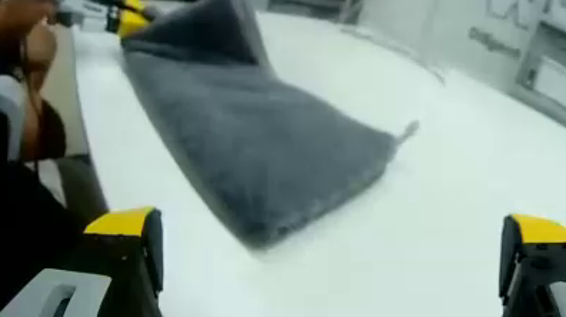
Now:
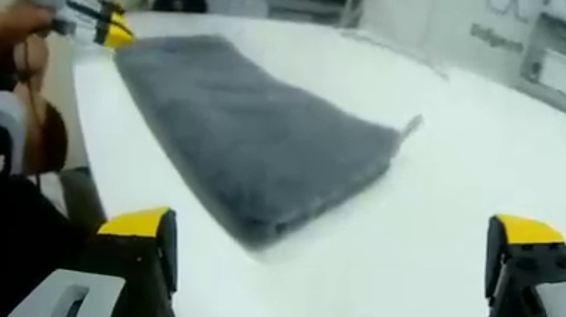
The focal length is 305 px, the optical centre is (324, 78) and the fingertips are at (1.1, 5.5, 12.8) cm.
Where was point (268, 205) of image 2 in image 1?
[270, 208]
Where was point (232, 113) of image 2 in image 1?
[234, 111]
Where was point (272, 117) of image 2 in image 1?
[273, 117]
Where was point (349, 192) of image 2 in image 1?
[346, 196]
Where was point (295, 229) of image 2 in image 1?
[294, 232]
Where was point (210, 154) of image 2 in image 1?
[213, 154]
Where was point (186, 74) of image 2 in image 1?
[190, 70]
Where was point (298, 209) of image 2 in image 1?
[298, 212]
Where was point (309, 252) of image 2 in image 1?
[307, 255]
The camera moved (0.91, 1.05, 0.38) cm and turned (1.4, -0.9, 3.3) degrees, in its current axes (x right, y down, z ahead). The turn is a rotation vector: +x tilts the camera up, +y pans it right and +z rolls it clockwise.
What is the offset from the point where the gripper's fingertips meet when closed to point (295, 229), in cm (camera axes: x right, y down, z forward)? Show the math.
Same point in image 1: (294, 232)
Lens distortion: too large to triangulate
Depth ≈ 18.8 cm
Right of the camera ≈ -2.0 cm
Down from the camera ≈ 10.2 cm
From the fingertips = (right, down, depth) - fingertips = (-2.0, 10.2, 18.8) - (1.1, 5.5, 12.8) = (-3.1, 4.7, 6.0) cm
Between the fingers? no
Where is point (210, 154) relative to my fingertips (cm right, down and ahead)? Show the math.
Same point in image 1: (213, 154)
Lens distortion: small
Without the rotation = (213, 154) rotated by (-1.4, 0.9, -3.3) degrees = (222, 168)
Disparity in y = 168 - 154 = 14 px
Pixels from centre = 168 - 78 = 90 px
Depth = (focal length × move down - pixels from centre × move ahead) / disparity = (305 × 1.05 - 90 × 0.38) / 14 = (320.25 - 34.2) / 14 = 286.05 / 14 = 20.4 cm
Right of the camera ≈ -8.1 cm
Down from the camera ≈ 5.5 cm
From the fingertips = (right, down, depth) - fingertips = (-8.1, 5.5, 20.4) - (1.1, 5.5, 12.8) = (-9.2, 0.0, 7.6) cm
Between the fingers? no
